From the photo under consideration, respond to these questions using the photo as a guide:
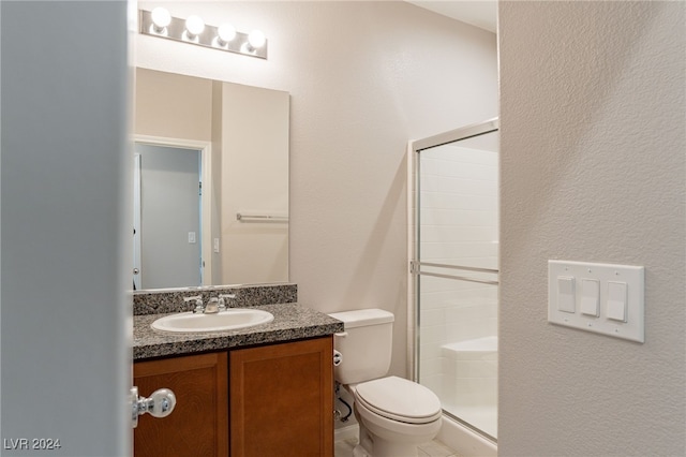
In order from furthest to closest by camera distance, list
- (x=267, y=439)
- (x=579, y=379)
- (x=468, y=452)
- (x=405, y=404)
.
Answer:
(x=468, y=452) > (x=405, y=404) > (x=267, y=439) > (x=579, y=379)

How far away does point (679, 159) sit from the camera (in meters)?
0.61

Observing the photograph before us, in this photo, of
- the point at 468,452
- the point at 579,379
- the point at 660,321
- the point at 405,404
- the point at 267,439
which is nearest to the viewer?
the point at 660,321

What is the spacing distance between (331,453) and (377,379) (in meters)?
0.60

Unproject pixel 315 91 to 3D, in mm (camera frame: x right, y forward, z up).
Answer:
(-157, 2230, 783)

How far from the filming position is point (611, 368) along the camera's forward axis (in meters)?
0.69

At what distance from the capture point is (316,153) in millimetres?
2240

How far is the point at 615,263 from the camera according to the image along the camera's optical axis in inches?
27.0

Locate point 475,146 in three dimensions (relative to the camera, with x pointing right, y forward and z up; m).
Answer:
(0.81, 2.40, 0.50)

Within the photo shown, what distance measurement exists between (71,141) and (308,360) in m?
1.52

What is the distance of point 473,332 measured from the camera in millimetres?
2484

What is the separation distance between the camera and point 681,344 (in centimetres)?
60

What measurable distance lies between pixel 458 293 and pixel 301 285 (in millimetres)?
977

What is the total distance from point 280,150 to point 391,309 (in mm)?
1209

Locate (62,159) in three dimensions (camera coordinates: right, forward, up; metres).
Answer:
(-0.14, 0.20, 0.04)

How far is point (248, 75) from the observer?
205cm

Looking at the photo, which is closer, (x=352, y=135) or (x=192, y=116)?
(x=192, y=116)

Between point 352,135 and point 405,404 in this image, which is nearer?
point 405,404

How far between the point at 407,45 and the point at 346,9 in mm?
476

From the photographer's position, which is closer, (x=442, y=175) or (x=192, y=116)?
(x=192, y=116)

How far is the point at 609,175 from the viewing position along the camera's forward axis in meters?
0.70

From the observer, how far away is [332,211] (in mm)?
2285

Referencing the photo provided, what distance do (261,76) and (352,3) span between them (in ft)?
2.54
